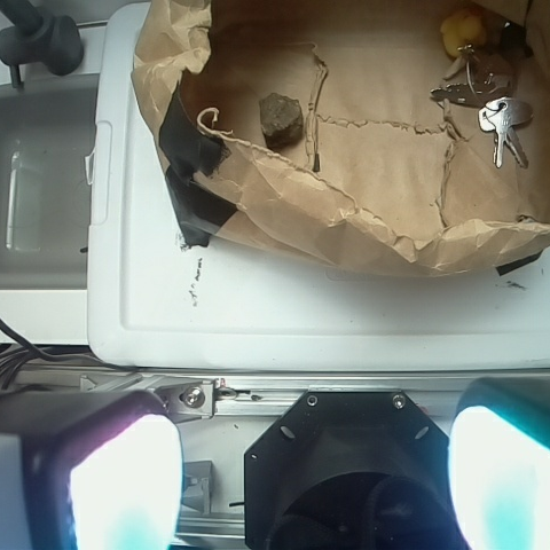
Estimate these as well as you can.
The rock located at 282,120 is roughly 1.2 inches across.
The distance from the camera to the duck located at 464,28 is 10.3 inches.
